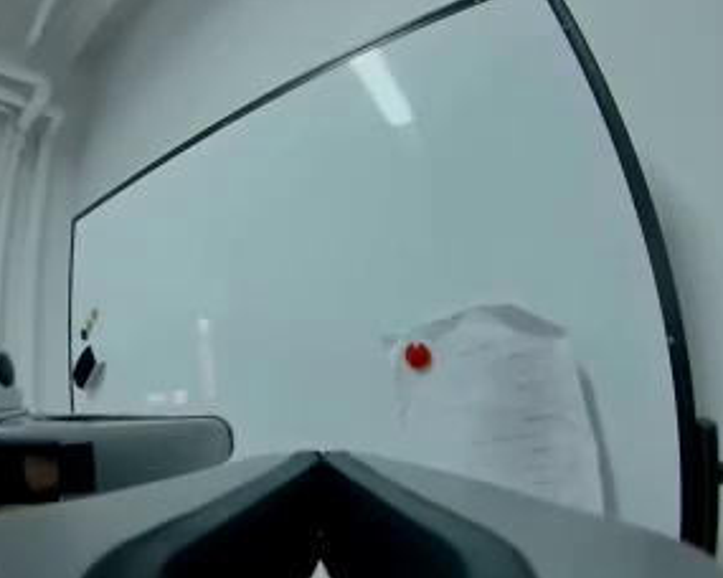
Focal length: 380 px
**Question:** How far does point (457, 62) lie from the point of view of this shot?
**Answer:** ~435 millimeters

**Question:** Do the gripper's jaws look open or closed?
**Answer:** They look closed

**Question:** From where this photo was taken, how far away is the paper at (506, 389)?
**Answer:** ~389 millimeters

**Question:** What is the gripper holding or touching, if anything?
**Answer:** Nothing that can be seen

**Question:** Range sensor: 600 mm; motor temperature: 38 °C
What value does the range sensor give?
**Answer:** The range sensor reads 600 mm.

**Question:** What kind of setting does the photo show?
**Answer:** It shows an indoor room with a large whiteboard on a pale wall.

